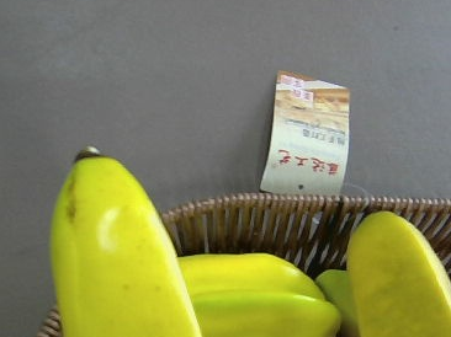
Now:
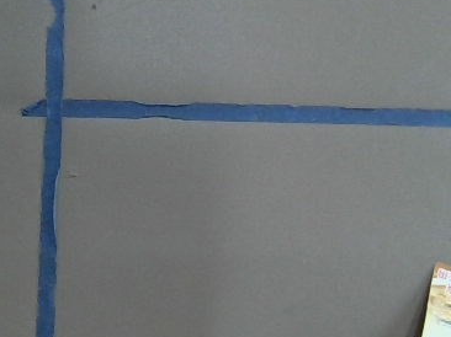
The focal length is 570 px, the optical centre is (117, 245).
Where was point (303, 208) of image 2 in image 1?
[140, 28]
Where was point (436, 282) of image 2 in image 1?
[281, 87]
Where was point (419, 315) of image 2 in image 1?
[269, 120]
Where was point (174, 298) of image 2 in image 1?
[16, 126]
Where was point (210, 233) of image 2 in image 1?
[47, 58]
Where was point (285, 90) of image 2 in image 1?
out of view
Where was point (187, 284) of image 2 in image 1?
[29, 111]
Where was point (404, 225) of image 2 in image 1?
[242, 37]
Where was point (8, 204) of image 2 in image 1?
out of view
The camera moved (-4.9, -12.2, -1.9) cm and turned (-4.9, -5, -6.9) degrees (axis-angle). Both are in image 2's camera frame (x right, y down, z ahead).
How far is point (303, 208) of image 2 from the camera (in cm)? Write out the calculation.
In image 1: (140, 28)
Lens distortion: small
With the camera's turn undone = (140, 28) rotated by (4.9, 5, 6.9) degrees = (222, -24)
Disparity in y = -24 − 208 = -232 px
Pixels from centre = -24 − 245 = -269 px
Depth = (focal length × move down − pixels from centre × move ahead) / disparity = (570 × (-12.2) − (-269) × (-1.9)) / (-232) = (-6954 − 511.1) / (-232) = -7465.1 / (-232) = 32.2 cm
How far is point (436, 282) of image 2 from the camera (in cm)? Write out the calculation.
In image 1: (281, 87)
Lens distortion: small
With the camera's turn undone = (281, 87) rotated by (4.9, 5, 6.9) degrees = (364, 53)
Disparity in y = 53 − 282 = -229 px
Pixels from centre = 53 − 245 = -192 px
Depth = (focal length × move down − pixels from centre × move ahead) / disparity = (570 × (-12.2) − (-192) × (-1.9)) / (-229) = (-6954 − 364.8) / (-229) = -7318.8 / (-229) = 32.0 cm
